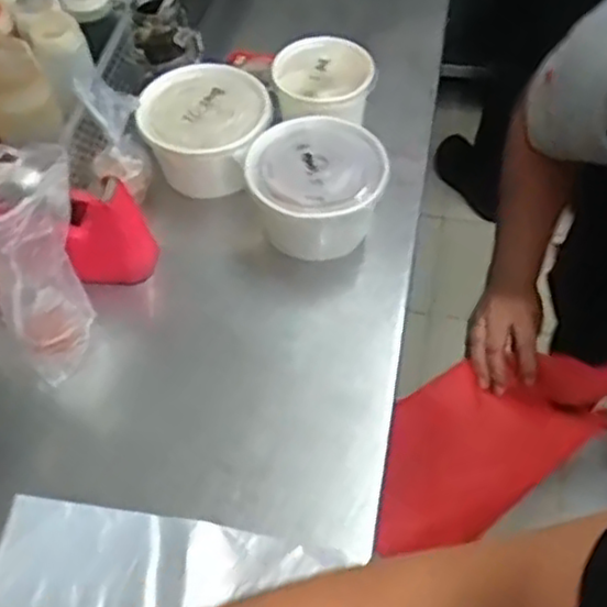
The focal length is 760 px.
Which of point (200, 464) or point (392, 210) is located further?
point (392, 210)

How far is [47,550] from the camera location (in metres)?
0.59

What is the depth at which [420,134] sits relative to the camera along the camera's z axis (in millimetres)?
897

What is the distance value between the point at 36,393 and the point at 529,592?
0.49 meters

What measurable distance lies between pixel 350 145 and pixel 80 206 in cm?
26.6

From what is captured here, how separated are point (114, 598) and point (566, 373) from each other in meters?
0.51

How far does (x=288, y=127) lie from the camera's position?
754 mm

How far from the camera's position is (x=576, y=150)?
0.74 meters

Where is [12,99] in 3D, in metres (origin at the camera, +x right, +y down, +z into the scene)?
(-0.264, -0.185, 0.687)

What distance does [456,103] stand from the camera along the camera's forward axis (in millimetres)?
2003

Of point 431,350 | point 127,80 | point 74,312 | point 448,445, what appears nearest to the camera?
point 74,312

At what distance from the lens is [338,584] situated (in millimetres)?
351

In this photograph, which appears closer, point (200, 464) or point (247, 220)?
point (200, 464)

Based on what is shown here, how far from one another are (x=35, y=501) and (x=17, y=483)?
3.9cm

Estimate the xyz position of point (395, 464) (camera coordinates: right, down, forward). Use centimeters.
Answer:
(8.8, 15.5, 73.6)

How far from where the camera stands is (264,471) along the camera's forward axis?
2.085 ft

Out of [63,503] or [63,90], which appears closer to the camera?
[63,503]

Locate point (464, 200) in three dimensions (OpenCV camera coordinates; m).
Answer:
(0.428, -0.273, 2.031)

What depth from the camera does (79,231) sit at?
71.2cm

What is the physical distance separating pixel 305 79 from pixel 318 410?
1.225ft

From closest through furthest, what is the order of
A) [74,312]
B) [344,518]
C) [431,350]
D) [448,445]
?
1. [344,518]
2. [74,312]
3. [448,445]
4. [431,350]

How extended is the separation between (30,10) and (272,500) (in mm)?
557

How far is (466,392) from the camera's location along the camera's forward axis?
2.589 feet
